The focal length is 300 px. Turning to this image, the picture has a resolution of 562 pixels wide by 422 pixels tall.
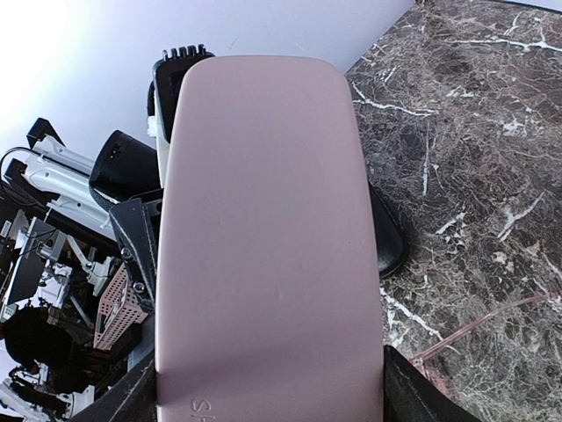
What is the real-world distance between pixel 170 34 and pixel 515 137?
60.3 cm

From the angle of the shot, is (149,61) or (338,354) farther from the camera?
(149,61)

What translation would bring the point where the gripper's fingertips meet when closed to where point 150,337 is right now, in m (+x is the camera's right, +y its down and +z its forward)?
(-0.314, 0.270, 0.592)

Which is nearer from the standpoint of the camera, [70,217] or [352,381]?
[352,381]

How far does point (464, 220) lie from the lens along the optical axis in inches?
10.92

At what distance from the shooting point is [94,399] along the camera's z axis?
75.5 cm

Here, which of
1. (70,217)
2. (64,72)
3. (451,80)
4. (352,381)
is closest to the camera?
(352,381)

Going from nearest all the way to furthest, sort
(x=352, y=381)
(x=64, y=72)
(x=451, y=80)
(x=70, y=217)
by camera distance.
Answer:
(x=352, y=381) → (x=451, y=80) → (x=64, y=72) → (x=70, y=217)

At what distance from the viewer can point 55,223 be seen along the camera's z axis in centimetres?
65.0

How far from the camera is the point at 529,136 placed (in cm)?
24.6

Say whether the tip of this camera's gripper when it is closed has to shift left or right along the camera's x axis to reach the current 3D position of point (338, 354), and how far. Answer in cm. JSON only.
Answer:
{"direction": "right", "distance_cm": 1.9}

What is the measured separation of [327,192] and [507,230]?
257mm

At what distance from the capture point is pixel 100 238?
711 mm

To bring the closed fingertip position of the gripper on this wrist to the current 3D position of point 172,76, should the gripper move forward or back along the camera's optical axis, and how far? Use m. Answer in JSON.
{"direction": "forward", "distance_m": 0.050}

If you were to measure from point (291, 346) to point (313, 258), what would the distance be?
0.027 m

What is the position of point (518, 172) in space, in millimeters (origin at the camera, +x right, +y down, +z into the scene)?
(262, -42, 246)

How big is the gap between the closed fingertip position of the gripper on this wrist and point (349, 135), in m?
0.085

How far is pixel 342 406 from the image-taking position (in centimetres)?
7.7

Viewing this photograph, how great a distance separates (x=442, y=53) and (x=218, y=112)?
48.2 cm

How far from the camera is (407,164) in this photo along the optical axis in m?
0.370

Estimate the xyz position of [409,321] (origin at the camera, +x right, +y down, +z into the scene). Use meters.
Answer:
(0.141, 0.113, 0.276)

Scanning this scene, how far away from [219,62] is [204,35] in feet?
1.709

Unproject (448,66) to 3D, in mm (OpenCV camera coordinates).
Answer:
(275, -228, 380)

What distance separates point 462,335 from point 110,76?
71.4cm

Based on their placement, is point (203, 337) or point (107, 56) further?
point (107, 56)

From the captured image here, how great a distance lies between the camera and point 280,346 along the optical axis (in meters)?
0.082

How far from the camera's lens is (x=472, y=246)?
10.19 inches
